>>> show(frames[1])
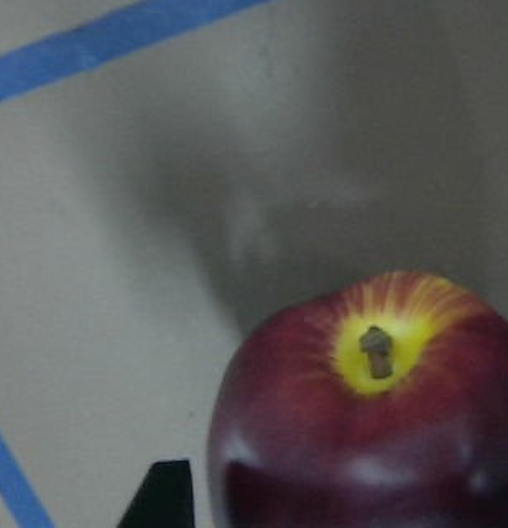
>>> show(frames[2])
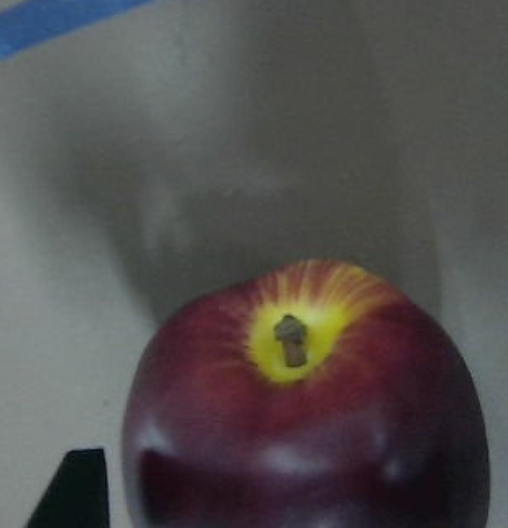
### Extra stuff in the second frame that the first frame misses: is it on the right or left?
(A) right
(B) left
A

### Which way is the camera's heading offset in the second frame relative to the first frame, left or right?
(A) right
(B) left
A

